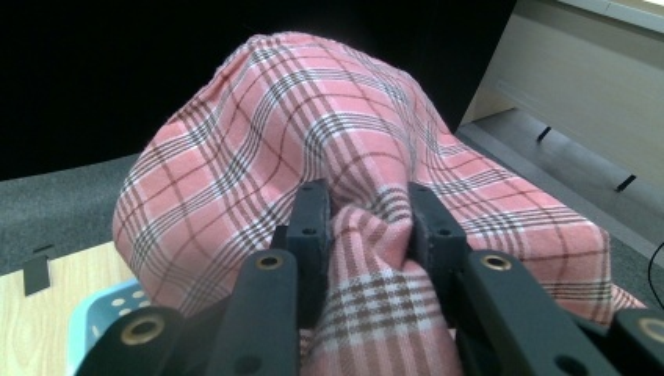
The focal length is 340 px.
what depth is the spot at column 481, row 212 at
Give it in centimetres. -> about 12.8 cm
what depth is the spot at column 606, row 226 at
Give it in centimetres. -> about 137.9 cm
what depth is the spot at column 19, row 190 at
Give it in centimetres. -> about 130.3 cm
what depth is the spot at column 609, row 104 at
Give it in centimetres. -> about 125.1 cm
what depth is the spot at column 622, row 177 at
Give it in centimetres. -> about 160.7 cm
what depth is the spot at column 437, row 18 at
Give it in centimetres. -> about 125.0 cm
